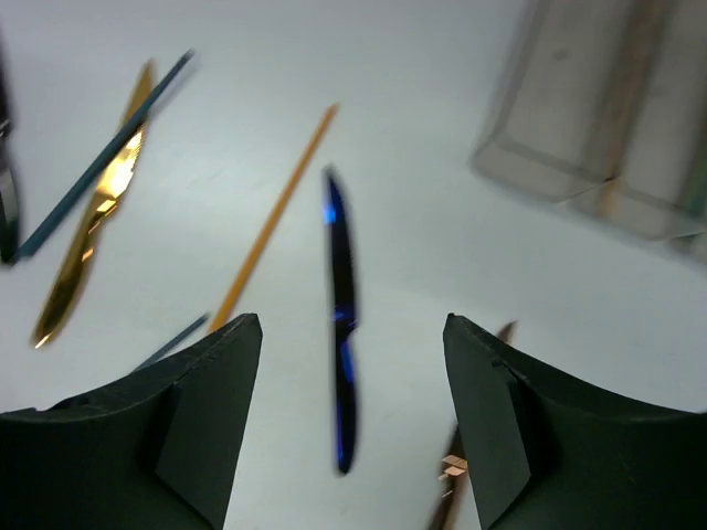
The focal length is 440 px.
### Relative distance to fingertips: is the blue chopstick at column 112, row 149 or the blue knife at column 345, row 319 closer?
The blue knife

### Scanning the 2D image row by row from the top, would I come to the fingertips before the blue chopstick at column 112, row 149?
No

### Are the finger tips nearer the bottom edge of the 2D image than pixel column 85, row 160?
Yes

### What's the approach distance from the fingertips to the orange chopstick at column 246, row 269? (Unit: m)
0.113 m

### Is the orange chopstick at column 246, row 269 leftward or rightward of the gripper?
Left

